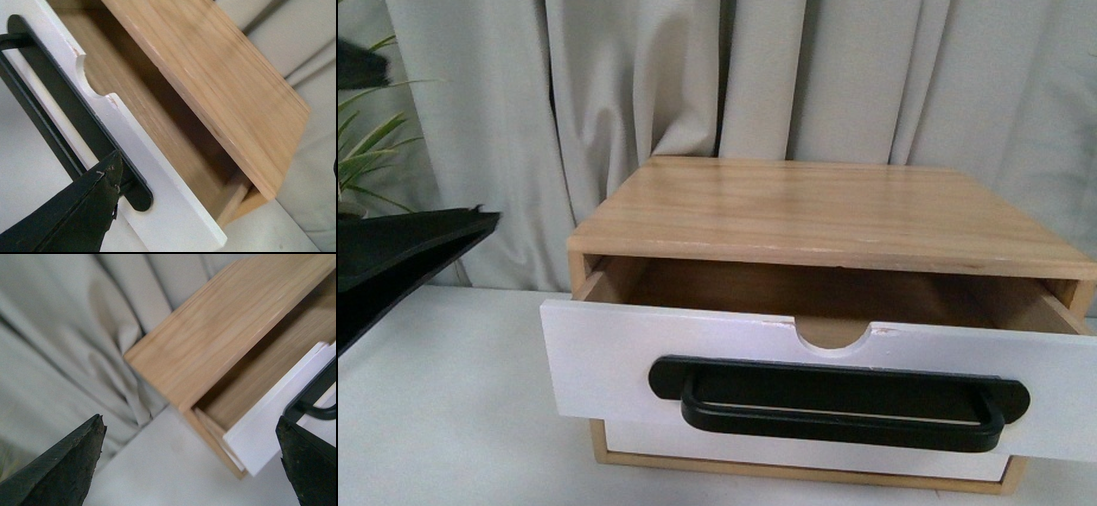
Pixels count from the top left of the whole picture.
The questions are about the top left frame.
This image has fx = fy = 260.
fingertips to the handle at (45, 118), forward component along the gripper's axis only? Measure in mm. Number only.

84

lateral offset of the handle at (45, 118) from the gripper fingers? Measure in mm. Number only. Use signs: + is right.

-127

